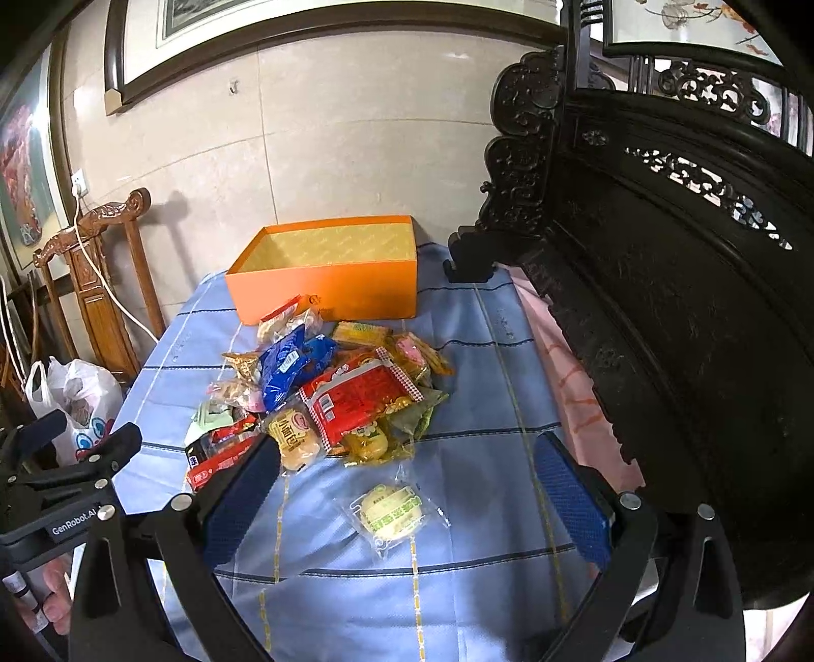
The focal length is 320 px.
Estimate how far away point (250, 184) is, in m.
0.536
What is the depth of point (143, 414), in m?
0.371
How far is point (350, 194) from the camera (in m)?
0.573
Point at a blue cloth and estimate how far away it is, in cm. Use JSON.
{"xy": [484, 580], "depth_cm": 24.0}
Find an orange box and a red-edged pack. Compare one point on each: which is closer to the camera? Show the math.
Orange box: at (354, 265), depth ≈ 45.3 cm
Red-edged pack: at (369, 387), depth ≈ 34.3 cm
Comparison: 34.3 < 45.3
Closer to the camera: red-edged pack
